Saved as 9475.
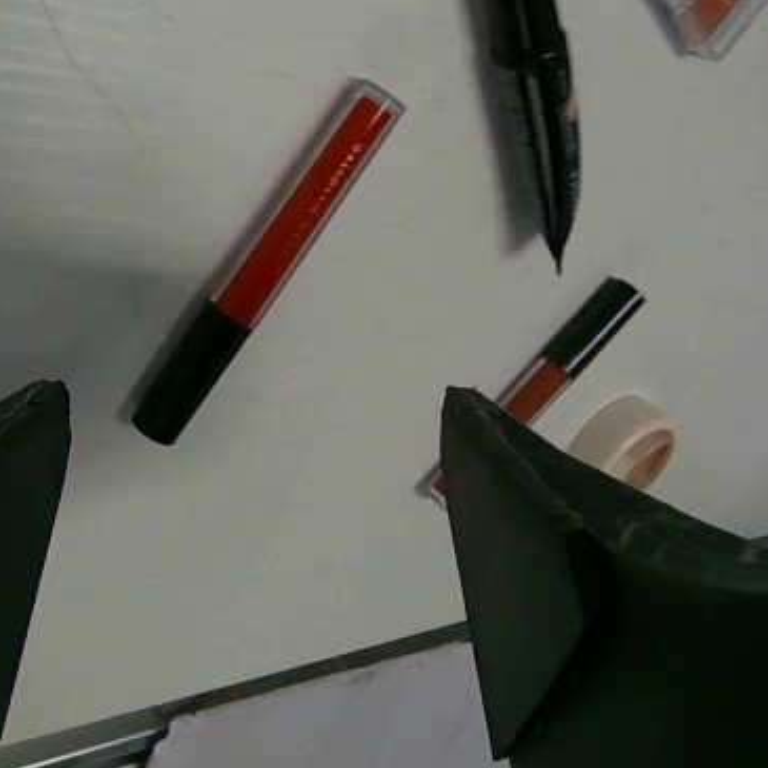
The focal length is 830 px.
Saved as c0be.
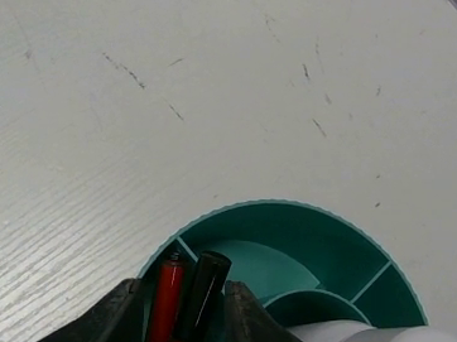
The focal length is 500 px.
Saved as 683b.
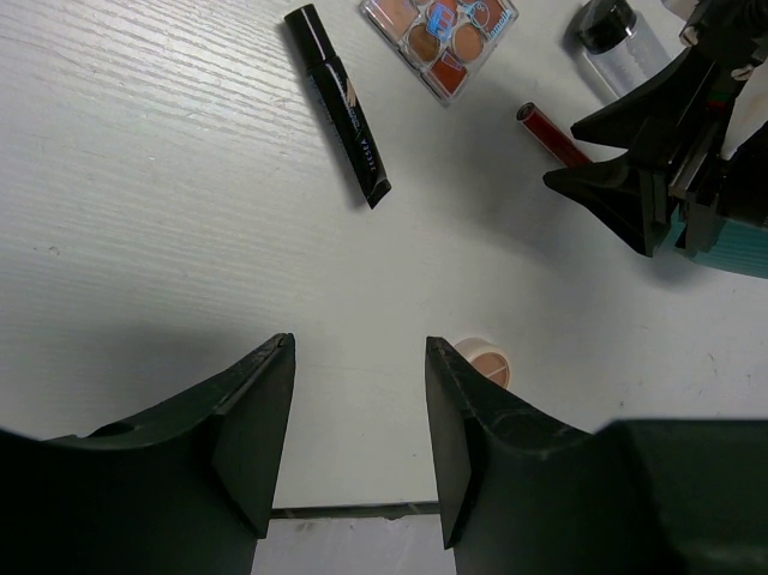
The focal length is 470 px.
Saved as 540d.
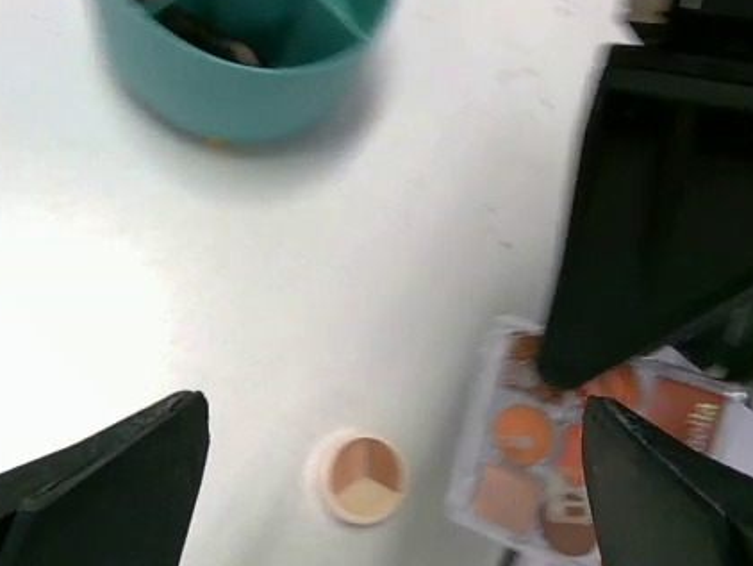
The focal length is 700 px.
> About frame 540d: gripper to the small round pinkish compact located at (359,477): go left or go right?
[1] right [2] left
2
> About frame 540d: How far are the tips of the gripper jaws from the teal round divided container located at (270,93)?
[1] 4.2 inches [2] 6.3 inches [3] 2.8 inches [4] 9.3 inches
4
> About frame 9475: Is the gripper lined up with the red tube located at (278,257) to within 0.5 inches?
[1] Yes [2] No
2
